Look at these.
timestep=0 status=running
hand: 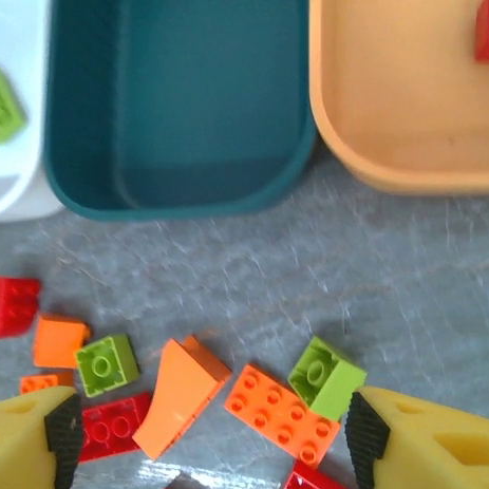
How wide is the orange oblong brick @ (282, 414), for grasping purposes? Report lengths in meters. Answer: 0.031 m
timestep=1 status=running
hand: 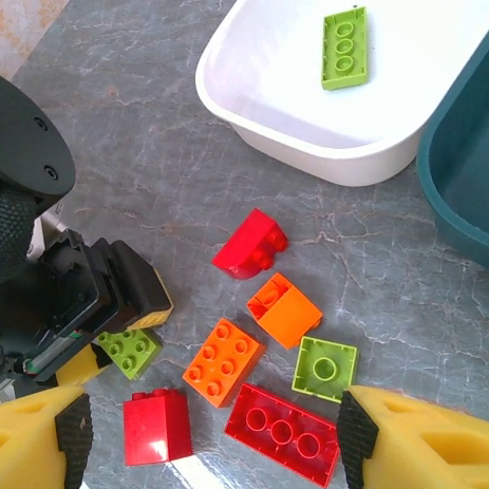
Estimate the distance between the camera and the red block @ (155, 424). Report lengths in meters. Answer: 0.254 m
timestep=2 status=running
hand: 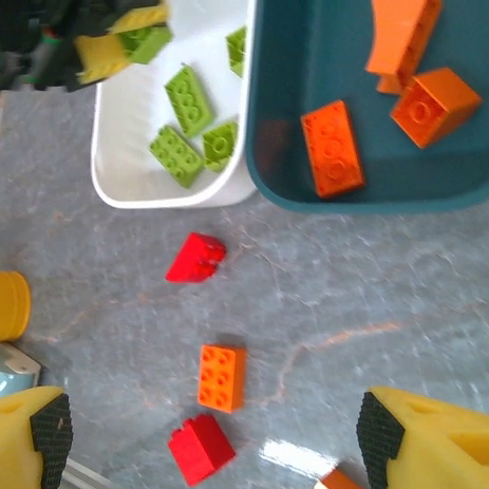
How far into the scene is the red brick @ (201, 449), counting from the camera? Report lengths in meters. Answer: 0.315 m
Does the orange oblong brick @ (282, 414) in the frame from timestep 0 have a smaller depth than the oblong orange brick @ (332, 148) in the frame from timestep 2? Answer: yes
